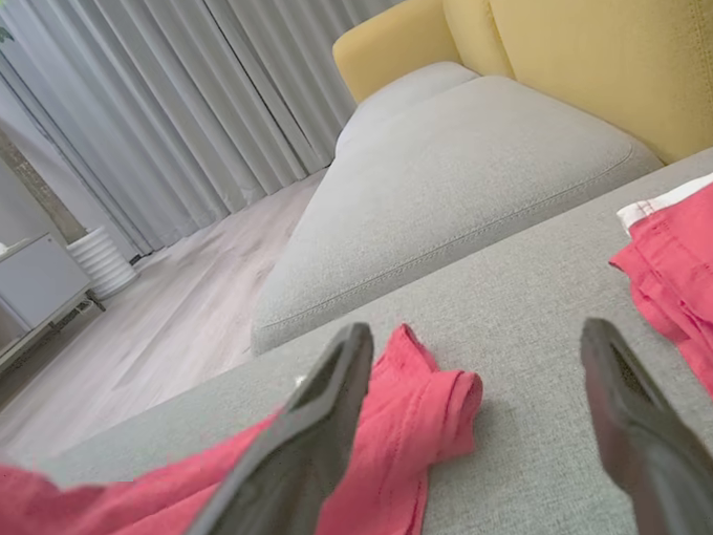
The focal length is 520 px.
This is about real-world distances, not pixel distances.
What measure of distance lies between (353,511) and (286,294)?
18.95 inches

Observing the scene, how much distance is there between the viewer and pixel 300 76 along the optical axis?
11.553ft

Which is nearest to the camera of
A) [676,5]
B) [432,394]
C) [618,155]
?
[432,394]

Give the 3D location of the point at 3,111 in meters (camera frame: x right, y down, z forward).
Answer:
(-2.069, -0.922, 3.587)

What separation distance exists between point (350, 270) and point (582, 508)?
486 mm

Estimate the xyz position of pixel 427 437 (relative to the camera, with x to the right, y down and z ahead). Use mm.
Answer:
(29, 72, 214)

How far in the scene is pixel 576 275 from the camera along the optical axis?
29.6 cm

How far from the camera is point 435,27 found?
2.530m

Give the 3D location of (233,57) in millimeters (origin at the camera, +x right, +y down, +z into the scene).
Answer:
(-738, -1302, 3514)

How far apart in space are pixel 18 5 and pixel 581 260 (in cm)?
412.3

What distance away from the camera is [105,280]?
327.7cm

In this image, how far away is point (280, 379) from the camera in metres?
0.389

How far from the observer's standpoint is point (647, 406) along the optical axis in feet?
0.250

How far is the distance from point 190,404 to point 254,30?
342.1 centimetres

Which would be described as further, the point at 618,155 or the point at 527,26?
the point at 527,26

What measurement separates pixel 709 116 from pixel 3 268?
113.32 inches

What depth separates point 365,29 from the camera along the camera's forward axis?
2672 millimetres

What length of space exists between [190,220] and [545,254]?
3.819 meters

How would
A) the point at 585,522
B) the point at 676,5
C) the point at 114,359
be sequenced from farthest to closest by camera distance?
the point at 114,359
the point at 676,5
the point at 585,522

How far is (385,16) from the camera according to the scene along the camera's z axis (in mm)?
2642

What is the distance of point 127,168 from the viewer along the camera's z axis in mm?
3837

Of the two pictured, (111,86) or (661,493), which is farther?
(111,86)

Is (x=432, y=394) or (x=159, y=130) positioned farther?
(x=159, y=130)
